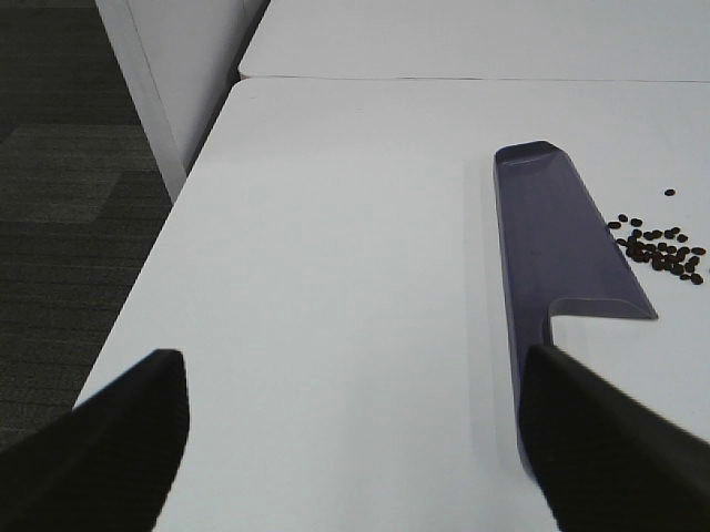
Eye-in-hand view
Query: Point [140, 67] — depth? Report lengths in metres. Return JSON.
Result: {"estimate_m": 0.504}
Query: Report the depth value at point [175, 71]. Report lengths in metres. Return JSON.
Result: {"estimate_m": 0.562}
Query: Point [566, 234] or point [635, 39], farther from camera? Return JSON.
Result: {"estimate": "point [635, 39]"}
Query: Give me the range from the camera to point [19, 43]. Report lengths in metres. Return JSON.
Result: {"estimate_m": 2.174}
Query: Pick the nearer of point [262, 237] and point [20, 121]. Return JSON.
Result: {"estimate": "point [262, 237]"}
